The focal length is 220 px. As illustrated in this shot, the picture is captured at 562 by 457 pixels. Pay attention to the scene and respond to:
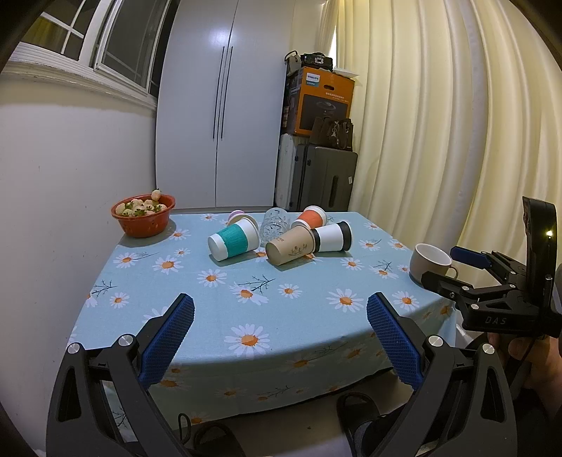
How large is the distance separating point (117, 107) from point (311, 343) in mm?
1209

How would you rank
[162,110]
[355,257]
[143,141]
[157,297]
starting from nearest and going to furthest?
[157,297] → [355,257] → [143,141] → [162,110]

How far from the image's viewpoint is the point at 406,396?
503mm

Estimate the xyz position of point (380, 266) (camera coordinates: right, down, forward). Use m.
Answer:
(0.234, 0.074, 0.477)

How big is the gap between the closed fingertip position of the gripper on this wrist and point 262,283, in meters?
0.266

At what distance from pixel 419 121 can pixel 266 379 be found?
127.1cm

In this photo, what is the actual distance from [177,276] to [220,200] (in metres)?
1.471

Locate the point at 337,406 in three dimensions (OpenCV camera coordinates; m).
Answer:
(0.169, 0.515, 0.489)

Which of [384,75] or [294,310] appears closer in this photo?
[294,310]

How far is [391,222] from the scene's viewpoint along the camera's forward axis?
3.931 feet

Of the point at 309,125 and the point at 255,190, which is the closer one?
the point at 309,125

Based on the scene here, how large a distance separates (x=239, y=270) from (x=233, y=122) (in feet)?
4.801

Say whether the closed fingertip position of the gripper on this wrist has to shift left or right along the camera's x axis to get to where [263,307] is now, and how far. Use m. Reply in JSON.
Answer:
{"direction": "left", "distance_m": 0.029}

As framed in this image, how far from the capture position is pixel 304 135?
1456 millimetres

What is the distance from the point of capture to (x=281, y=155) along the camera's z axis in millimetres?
1716

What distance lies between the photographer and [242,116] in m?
1.494

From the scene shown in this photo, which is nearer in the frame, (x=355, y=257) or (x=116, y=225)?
(x=355, y=257)

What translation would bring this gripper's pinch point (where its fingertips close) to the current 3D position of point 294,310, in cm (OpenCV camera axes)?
(2.1, 8.6, 20.3)

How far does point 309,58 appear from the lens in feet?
3.854

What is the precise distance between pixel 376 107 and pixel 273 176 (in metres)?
1.010

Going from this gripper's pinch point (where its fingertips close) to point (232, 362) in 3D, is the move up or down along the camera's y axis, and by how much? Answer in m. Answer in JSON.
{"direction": "down", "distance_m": 0.127}

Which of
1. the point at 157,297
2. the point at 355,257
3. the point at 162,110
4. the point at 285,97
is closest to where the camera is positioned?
the point at 157,297

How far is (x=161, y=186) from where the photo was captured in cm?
153.7

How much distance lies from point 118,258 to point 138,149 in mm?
1090

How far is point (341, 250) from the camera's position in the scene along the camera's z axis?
1.736ft

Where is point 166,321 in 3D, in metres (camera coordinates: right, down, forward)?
(-0.052, 0.039, 0.083)

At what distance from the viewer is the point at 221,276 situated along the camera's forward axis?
0.392 metres
